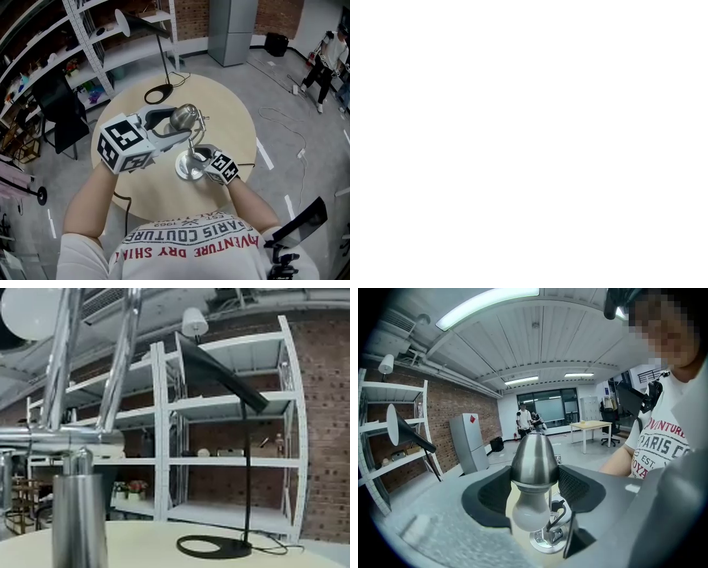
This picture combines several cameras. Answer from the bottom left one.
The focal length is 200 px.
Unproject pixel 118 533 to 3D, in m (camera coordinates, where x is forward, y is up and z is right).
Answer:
(0.570, -0.340, -0.162)

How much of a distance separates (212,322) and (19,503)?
10.700ft

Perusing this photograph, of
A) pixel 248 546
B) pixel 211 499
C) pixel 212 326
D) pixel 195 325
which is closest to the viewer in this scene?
pixel 248 546

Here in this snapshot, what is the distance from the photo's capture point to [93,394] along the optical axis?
7.338ft

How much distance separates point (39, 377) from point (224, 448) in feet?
10.321

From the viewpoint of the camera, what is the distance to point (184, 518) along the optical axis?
55.46 inches

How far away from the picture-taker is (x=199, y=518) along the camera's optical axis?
1384 mm

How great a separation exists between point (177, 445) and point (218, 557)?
147.4 cm

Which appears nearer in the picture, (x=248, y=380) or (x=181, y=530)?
(x=181, y=530)

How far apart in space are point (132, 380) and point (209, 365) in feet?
5.096

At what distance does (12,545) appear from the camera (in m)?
0.336

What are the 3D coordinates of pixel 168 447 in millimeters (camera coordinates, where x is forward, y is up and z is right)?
(1557, -140, -46)

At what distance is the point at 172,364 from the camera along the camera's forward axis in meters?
1.762

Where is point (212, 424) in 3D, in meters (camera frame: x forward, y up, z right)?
(2.071, 0.035, 0.361)

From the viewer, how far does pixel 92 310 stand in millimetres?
1881

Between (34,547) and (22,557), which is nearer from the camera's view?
(22,557)

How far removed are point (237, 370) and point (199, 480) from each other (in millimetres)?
1080

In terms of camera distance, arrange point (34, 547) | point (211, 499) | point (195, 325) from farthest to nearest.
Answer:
point (211, 499) → point (195, 325) → point (34, 547)

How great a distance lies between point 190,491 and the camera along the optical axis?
6.609 feet

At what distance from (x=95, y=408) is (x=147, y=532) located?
7.406ft

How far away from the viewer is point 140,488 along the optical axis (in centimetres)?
191.7

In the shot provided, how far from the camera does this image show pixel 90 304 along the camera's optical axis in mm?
1838
